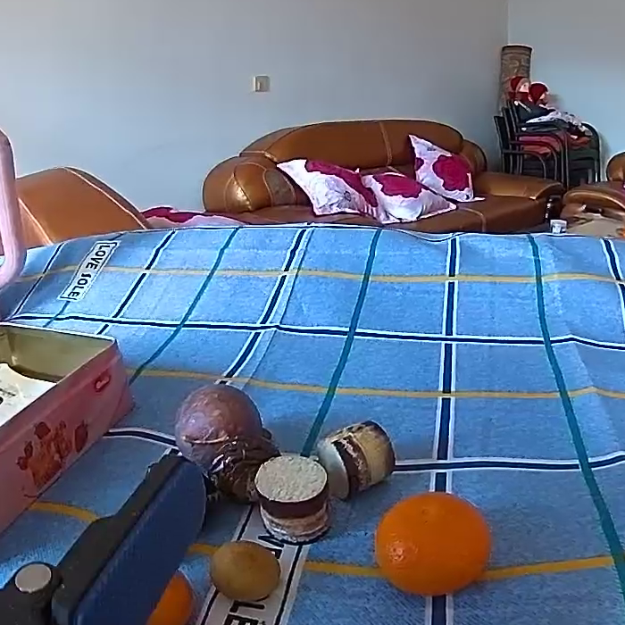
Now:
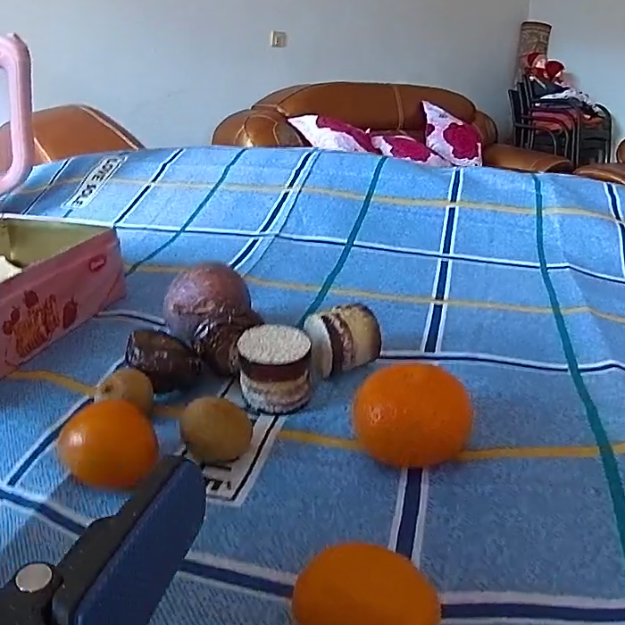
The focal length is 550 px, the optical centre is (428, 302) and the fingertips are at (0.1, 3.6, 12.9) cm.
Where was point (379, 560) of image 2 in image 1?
out of view
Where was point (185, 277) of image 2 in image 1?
[193, 403]
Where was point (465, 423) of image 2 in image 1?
[483, 548]
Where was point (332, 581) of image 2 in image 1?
out of view
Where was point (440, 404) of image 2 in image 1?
[458, 538]
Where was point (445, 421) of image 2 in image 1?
[463, 556]
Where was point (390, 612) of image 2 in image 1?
out of view
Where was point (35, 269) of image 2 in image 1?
[42, 397]
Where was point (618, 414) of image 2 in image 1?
out of view
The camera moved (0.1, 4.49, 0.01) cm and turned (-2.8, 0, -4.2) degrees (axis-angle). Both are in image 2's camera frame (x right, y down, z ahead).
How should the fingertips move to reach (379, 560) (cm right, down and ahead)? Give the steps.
Same point in image 1: out of view, so can't triangulate
Depth: about 13.1 cm
Right of the camera: about -1.3 cm
Down from the camera: about 6.7 cm
Offset = (right, down, depth) - fingertips = (-1.3, 6.7, 13.1) - (0.1, 3.6, 12.9) = (-1.4, 3.1, 0.2) cm
Between the fingers? no
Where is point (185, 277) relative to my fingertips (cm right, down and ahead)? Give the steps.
Same point in image 1: (193, 403)
Lens distortion: too large to triangulate
Depth: about 26.5 cm
Right of the camera: about -12.6 cm
Down from the camera: about -1.3 cm
Offset = (right, down, depth) - fingertips = (-12.6, -1.3, 26.5) - (0.1, 3.6, 12.9) = (-12.7, -4.9, 13.6) cm
Between the fingers? no
